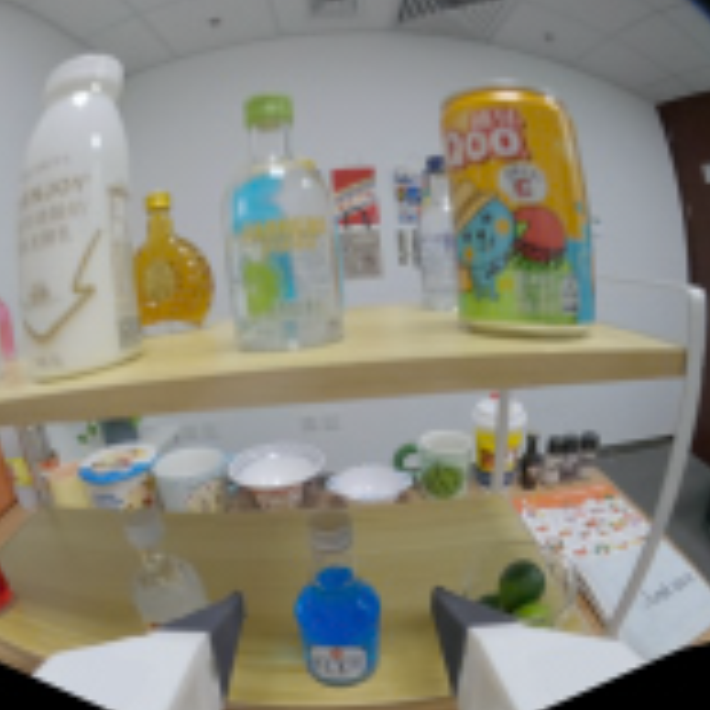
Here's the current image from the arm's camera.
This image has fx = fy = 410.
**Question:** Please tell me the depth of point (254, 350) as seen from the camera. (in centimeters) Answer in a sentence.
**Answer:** Point (254, 350) is at a depth of 13.0 cm.

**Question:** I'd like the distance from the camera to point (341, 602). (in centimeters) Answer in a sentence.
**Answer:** In this image, the depth of point (341, 602) is roughly 14.9 cm.

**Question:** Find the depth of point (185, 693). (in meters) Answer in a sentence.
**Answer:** Point (185, 693) sits 0.056 m from the camera.

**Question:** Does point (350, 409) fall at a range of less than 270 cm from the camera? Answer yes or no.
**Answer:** yes

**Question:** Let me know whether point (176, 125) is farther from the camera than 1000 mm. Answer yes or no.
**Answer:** yes

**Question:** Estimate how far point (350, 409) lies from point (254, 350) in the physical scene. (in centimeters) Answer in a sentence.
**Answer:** The estimated distance from point (350, 409) to point (254, 350) is 196.5 cm.

